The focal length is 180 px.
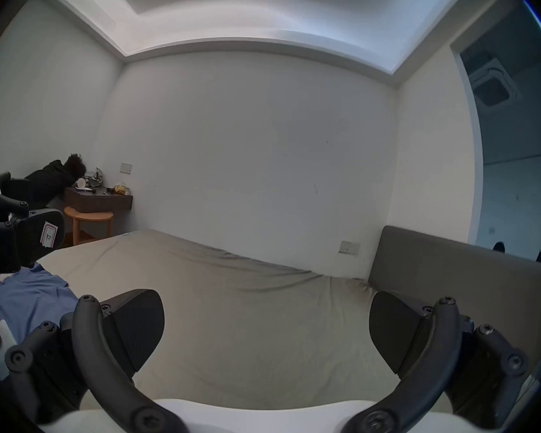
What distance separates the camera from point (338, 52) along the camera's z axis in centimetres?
112.1

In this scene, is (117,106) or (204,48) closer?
(204,48)

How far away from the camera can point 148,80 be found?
52.30 inches

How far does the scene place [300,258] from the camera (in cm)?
143.9

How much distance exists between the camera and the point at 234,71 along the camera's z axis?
131.1 cm

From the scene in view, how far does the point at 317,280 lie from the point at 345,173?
2.809 feet

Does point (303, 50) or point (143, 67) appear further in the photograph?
point (143, 67)

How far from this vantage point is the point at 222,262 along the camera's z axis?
1.23 meters

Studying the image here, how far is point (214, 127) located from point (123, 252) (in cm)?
117.3

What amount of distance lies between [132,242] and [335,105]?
1917mm

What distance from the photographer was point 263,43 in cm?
116.1

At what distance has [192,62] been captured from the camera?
1.30m

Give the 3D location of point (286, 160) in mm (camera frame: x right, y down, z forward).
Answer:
(127, -435, 1378)

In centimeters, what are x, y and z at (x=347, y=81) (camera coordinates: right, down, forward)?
(71.5, -122.1, 129.1)

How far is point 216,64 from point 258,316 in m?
2.03

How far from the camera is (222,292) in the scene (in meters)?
0.85

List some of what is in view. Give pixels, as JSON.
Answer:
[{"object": "grey headboard", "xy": [461, 268]}]
